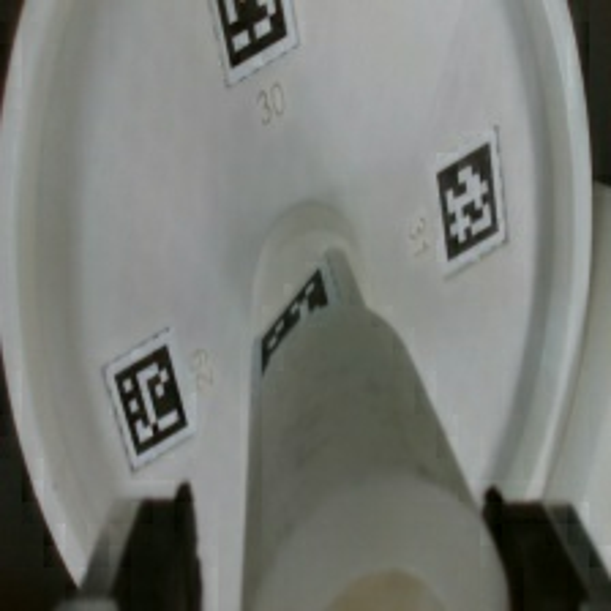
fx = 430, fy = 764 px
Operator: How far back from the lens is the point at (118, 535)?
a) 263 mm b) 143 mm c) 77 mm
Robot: c)
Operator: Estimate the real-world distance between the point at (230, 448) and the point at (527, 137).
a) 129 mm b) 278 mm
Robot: a)
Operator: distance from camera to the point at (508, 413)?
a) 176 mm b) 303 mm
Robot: a)
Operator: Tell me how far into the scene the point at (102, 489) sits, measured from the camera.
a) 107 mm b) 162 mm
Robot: b)
